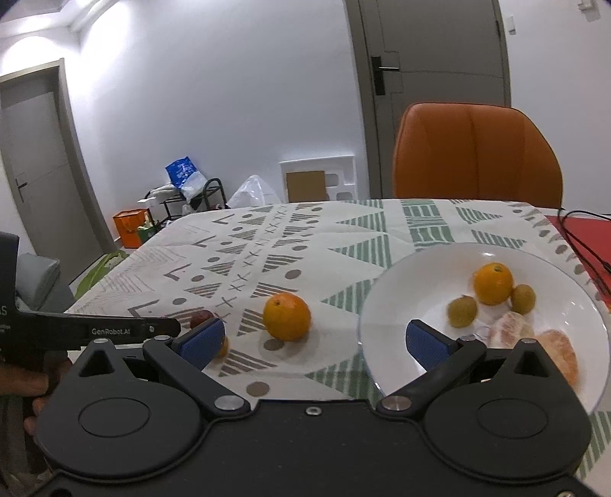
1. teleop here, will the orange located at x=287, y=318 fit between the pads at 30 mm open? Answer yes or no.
no
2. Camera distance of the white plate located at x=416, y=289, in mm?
236 mm
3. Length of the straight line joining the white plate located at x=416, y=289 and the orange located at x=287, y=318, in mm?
113 mm
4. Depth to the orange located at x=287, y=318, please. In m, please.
0.225 m
